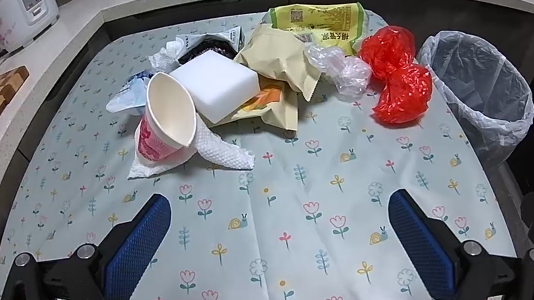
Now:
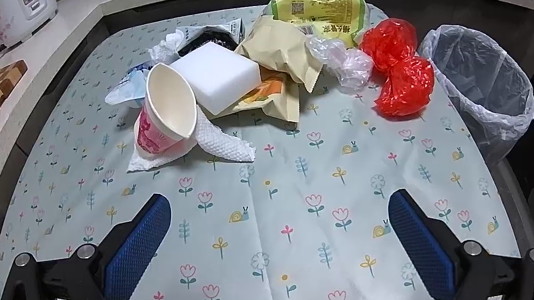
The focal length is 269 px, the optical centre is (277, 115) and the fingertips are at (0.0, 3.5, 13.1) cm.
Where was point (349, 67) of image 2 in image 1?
[347, 75]
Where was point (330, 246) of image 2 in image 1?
[328, 253]
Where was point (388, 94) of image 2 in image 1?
[386, 102]
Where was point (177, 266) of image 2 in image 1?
[177, 271]
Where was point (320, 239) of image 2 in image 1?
[317, 246]
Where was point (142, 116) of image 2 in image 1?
[142, 124]
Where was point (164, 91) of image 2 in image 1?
[163, 99]
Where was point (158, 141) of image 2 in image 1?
[158, 149]
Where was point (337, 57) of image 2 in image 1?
[335, 65]
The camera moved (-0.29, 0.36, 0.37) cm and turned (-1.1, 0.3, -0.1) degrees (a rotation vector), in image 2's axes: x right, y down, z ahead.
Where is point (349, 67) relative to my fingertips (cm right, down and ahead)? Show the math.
In image 1: (347, 75)
Lens distortion: small
Without the rotation = (347, 75) rotated by (1.1, -0.3, 0.1) degrees = (346, 70)
Shift in x = 346 - 349 = -3 px, too small to triangulate
Estimated depth ~ 33.1 cm
Right of the camera ~ 9.2 cm
Down from the camera ~ -6.1 cm
From the fingertips = (right, down, depth) - fingertips = (9.2, -6.1, 33.1) - (0.0, 3.5, 13.1) = (9.2, -9.6, 20.0) cm
Would closing now pinch that exact spot? no
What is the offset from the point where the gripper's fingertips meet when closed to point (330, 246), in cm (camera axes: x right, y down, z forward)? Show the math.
In image 1: (328, 253)
Lens distortion: too large to triangulate
Estimated depth ~ 21.5 cm
Right of the camera ~ 4.8 cm
Down from the camera ~ 11.7 cm
From the fingertips = (right, down, depth) - fingertips = (4.8, 11.7, 21.5) - (0.0, 3.5, 13.1) = (4.8, 8.2, 8.4) cm
Would closing now pinch that exact spot? no
